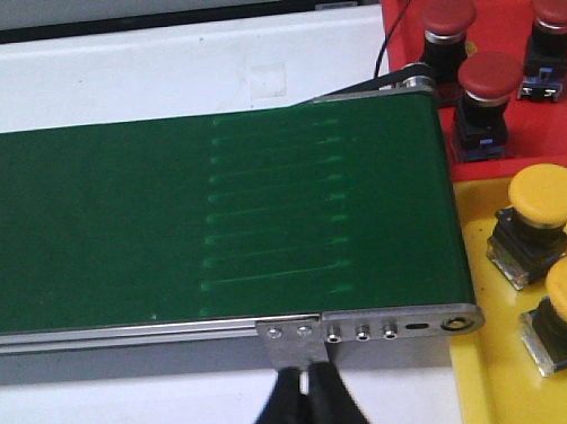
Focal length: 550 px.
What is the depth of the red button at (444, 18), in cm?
35.3
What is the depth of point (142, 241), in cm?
31.6
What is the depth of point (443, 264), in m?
0.286
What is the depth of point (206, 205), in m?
0.324
